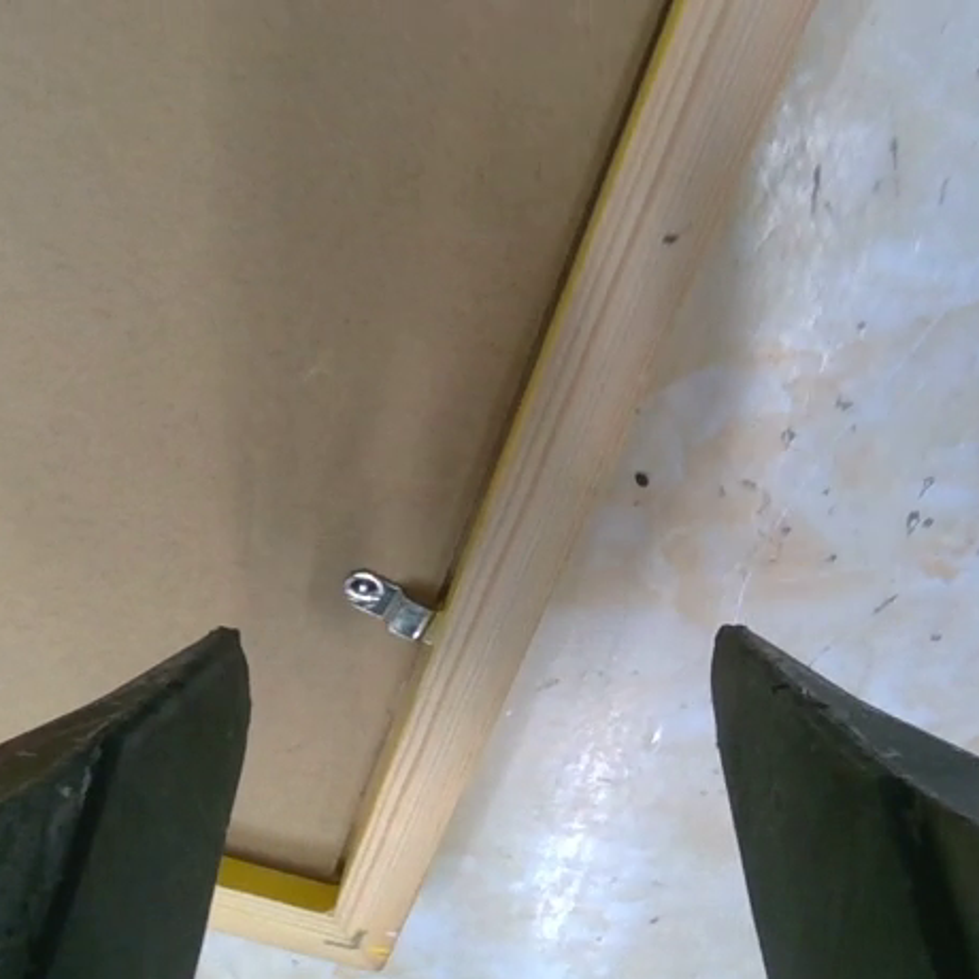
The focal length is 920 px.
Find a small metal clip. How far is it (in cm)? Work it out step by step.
Location: (388, 605)
Opposite edges: (349, 577), (424, 630)
Size in the image = sqrt((424 - 349)^2 + (630 - 577)^2) = 92 px
True size ≈ 1.7 cm
Distance = focal length * true size / size in the image = 920 * 1.7 / 92 = 17.0 cm
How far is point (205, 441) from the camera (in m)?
0.16
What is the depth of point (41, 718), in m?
0.19
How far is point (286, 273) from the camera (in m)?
0.14
